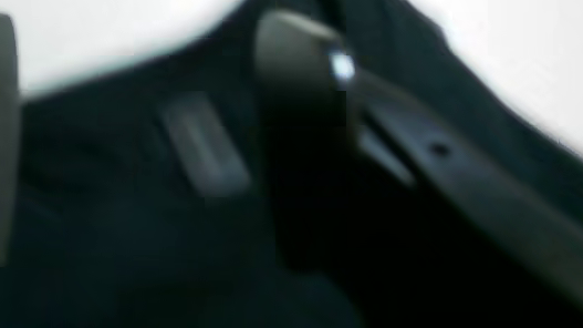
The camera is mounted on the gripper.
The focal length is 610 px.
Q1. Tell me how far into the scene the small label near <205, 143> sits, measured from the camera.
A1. 24.3 cm

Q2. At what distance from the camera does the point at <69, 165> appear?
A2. 22.6 cm

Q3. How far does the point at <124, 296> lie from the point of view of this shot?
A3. 21.5 cm

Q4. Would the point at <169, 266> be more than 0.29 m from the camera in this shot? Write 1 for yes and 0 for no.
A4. 0

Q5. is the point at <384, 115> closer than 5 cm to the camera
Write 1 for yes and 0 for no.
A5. 0

